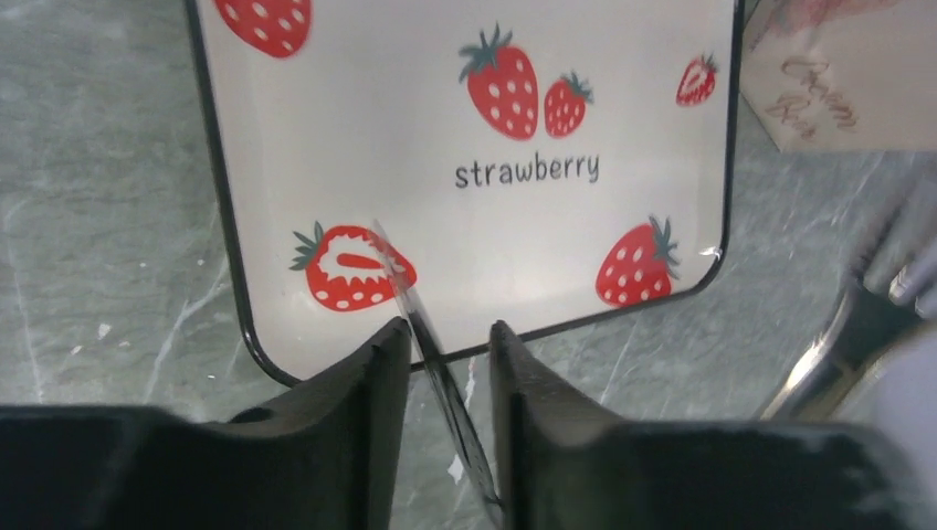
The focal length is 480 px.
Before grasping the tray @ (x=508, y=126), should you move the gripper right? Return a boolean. true
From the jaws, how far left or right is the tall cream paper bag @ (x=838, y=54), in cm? 24.7 cm right, more or less.
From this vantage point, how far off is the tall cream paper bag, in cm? That's 30.9 cm.
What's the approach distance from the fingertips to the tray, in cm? Around 16.5 cm forward.
